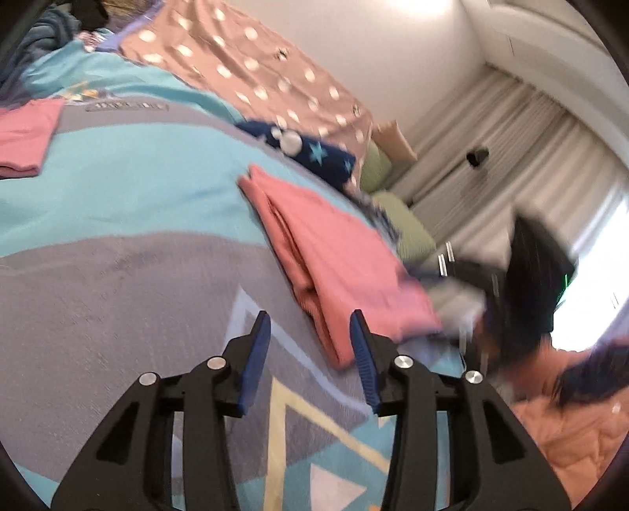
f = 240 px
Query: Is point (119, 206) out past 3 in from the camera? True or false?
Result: True.
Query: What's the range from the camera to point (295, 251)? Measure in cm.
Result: It's roughly 22.1 cm from the lens.
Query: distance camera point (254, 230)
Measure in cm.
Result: About 21.4 cm from the camera.
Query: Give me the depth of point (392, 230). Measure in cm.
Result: Its depth is about 74.1 cm.
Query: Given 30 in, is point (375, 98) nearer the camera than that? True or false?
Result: False.
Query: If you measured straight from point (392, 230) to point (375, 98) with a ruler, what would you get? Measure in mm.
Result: The distance is about 1210 mm.
